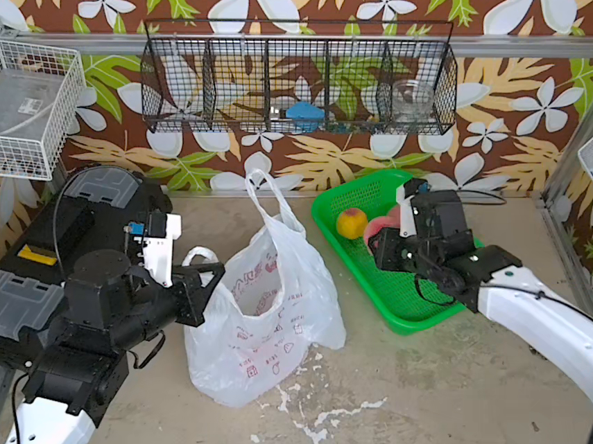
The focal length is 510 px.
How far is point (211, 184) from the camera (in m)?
1.260
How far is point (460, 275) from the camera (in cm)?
62.9
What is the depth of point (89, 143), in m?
1.157
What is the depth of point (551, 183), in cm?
125.7
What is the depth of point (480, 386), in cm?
92.9
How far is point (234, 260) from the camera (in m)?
0.828
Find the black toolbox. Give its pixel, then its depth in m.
(102, 205), 0.969 m
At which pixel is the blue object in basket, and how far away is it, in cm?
(305, 116), 96.6 cm
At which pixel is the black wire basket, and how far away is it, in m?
(238, 76), 0.987 m
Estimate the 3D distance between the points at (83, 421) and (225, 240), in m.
0.688
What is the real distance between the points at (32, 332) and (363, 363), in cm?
57.3
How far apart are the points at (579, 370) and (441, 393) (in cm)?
44.6
